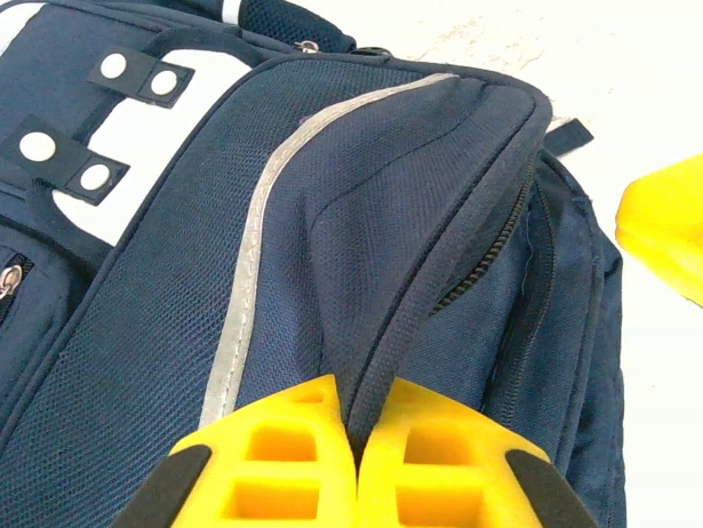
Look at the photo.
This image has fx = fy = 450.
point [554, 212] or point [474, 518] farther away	Point [554, 212]
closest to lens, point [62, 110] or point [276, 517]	Point [276, 517]
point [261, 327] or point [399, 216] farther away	Point [261, 327]
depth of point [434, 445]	7 cm
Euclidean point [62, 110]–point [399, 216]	22 cm
